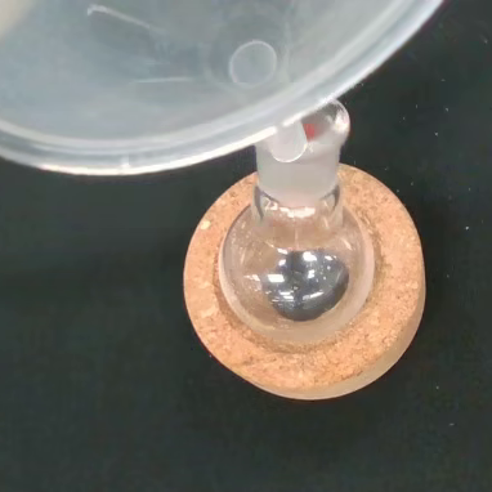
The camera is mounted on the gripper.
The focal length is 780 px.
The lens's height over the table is 0.277 m.
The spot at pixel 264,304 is 0.034 m above the table.
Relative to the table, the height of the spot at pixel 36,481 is 0.000 m.
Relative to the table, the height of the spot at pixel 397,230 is 0.031 m.
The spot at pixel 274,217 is 0.068 m above the table.
